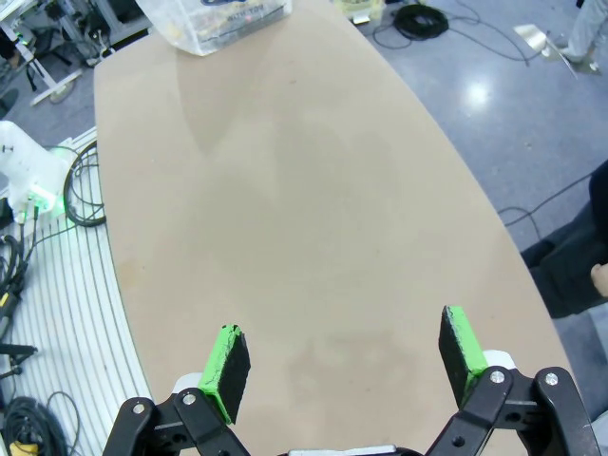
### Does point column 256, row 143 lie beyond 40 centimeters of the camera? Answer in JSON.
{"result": true}

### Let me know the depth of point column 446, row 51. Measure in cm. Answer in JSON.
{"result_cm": 148.1}

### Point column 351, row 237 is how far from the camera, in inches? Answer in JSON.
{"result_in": 16.6}

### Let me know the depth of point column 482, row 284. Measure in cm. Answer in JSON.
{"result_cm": 38.8}

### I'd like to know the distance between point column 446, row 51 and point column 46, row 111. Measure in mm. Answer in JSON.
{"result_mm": 2306}

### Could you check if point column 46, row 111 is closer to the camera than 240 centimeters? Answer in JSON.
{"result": true}

